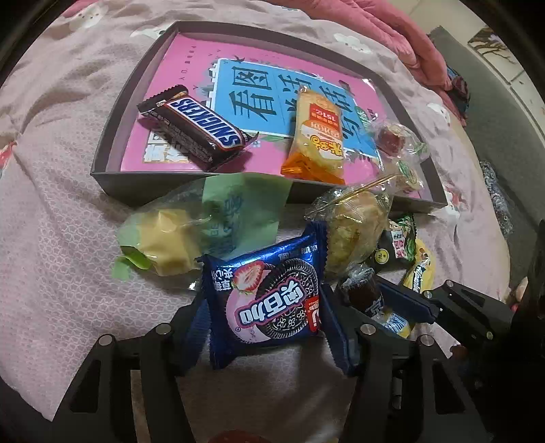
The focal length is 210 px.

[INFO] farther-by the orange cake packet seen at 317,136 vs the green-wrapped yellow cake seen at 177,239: 4.2 cm
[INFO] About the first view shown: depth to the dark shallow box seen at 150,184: 8.5 cm
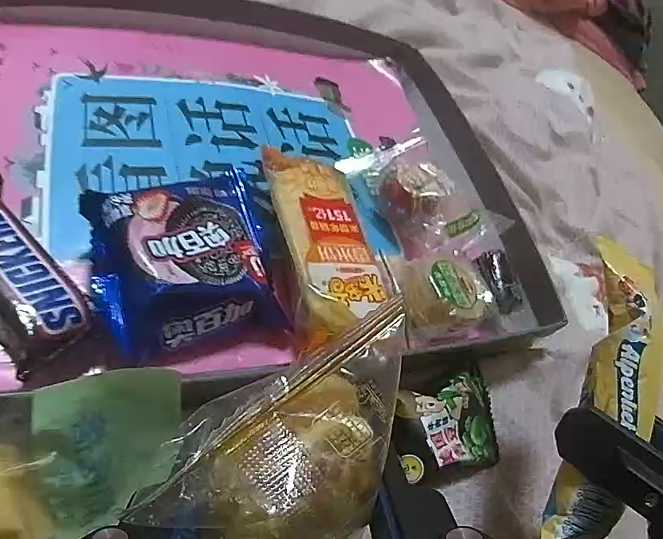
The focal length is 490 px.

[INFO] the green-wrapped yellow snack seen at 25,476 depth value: 10.1 cm
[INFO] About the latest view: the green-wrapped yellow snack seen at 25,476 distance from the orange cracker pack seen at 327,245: 13.4 cm
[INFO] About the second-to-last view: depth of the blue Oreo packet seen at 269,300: 9.5 cm
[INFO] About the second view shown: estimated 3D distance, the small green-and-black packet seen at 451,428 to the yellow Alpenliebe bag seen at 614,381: 7.2 cm
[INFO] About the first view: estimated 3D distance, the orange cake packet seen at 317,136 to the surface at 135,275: 13.7 cm
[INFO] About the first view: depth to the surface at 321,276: 10.9 cm
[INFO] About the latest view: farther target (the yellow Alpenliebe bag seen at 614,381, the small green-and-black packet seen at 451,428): The small green-and-black packet
